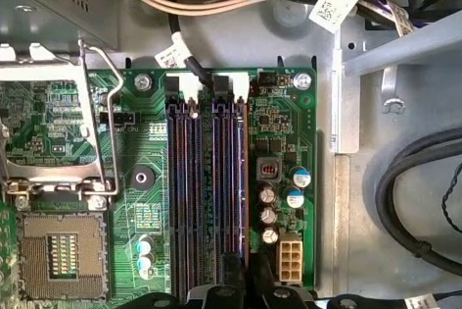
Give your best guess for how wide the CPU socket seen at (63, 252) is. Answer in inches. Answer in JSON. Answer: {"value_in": 1.6}
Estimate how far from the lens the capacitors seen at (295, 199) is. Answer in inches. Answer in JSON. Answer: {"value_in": 6.7}
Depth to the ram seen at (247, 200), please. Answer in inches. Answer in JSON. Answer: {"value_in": 6.6}
